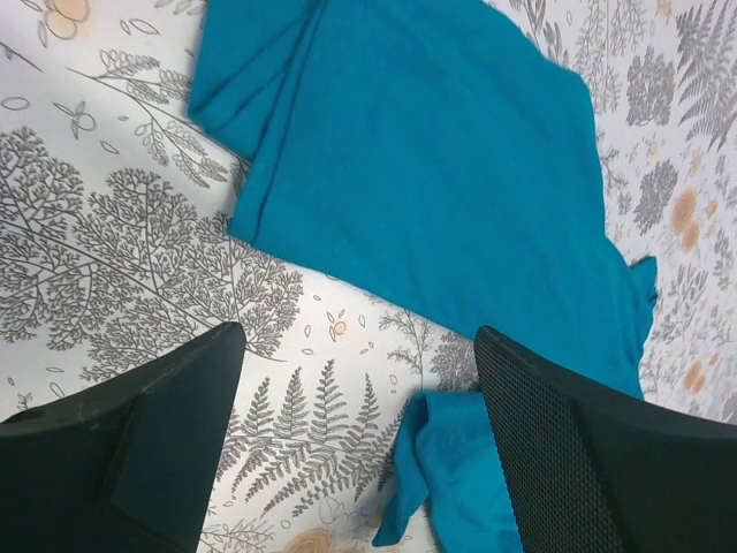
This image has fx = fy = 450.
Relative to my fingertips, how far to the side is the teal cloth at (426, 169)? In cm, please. 3.7 right
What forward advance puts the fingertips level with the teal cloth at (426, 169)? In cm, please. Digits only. 11.9
